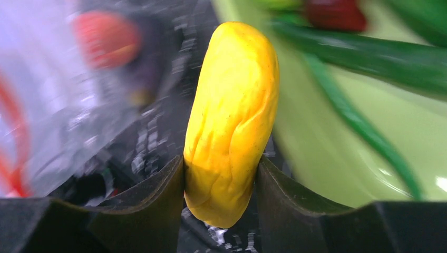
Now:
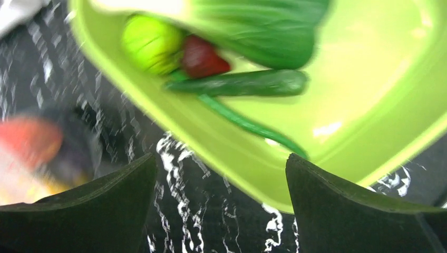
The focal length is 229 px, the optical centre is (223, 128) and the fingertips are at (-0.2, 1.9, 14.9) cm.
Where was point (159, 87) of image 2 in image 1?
[260, 20]
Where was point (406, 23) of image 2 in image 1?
out of view
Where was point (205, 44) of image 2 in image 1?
out of view
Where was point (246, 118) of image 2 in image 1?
[353, 108]
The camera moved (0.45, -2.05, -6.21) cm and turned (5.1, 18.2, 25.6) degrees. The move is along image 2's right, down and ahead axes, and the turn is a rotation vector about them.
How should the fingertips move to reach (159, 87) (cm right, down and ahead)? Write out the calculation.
In image 1: (260, 20)
Lens distortion: small
With the camera's turn undone = (260, 20) rotated by (-5.1, -18.2, -25.6) degrees = (143, 51)
Disparity in y = 51 - 87 = -36 px
Pixels from centre = 51 - 128 = -77 px
Depth = (focal length * move down - pixels from centre * move ahead) / disparity = (229 * (-2.05) - (-77) * (-6.21)) / (-36) = (-469.45 - 478.17) / (-36) = -947.62 / (-36) = 26.3 cm
Right of the camera = (x - centre x) * depth / focal length = (159 - 223) * 26.3 / 229 = -7.4 cm
Down from the camera = (y - centre y) * depth / focal length = (87 - 128) * 26.3 / 229 = -4.7 cm
Offset = (right, down, depth) - fingertips = (-7.4, -4.7, 26.3) - (-0.2, 1.9, 14.9) = (-7.2, -6.6, 11.4) cm
Would closing now pinch that exact spot? no
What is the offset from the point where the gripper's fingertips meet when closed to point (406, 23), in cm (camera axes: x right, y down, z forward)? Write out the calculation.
In image 1: out of view, so can't triangulate
Depth by eye ~ 22.8 cm
Right of the camera ~ 18.4 cm
Down from the camera ~ -10.6 cm
Offset = (right, down, depth) - fingertips = (18.4, -10.6, 22.8) - (-0.2, 1.9, 14.9) = (18.6, -12.5, 7.9) cm
Would closing now pinch that exact spot? no
